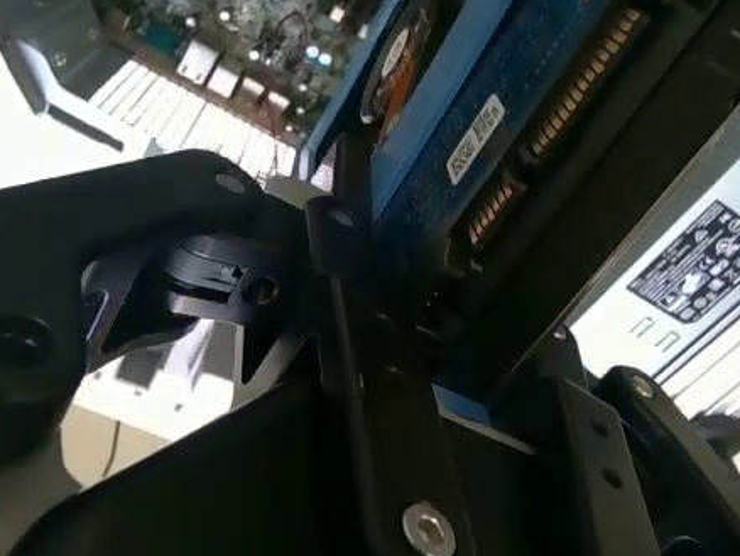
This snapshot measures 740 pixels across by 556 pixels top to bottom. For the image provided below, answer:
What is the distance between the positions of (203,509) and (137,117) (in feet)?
0.99

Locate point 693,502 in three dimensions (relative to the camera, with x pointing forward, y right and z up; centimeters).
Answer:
(10.1, 4.9, -3.4)

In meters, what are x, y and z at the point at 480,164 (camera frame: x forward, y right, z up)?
(0.107, 0.018, 0.018)

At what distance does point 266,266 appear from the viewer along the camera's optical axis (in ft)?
0.36

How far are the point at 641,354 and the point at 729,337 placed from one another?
49 millimetres

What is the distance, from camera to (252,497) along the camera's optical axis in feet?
0.24

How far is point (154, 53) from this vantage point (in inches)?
16.03

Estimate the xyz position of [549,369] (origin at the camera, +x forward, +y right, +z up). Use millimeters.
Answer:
(116, 31, -16)

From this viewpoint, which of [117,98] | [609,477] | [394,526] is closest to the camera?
[394,526]

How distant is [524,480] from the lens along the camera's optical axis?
9.3 centimetres

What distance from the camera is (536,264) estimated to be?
0.340ft

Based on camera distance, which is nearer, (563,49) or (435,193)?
(563,49)

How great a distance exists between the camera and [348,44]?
423 mm

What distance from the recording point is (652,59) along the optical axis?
0.287 feet

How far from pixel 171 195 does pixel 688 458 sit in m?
0.09

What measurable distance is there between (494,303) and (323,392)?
1.39 inches

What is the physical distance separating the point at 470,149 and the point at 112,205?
5.7cm

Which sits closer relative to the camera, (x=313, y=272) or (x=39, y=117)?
(x=313, y=272)

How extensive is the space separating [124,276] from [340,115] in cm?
11.0

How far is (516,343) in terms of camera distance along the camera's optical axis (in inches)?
4.31

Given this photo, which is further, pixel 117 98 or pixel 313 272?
pixel 117 98

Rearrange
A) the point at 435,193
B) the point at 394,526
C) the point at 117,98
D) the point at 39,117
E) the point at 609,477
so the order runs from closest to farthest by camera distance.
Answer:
the point at 394,526 → the point at 609,477 → the point at 435,193 → the point at 39,117 → the point at 117,98

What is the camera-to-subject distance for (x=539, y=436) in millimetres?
102
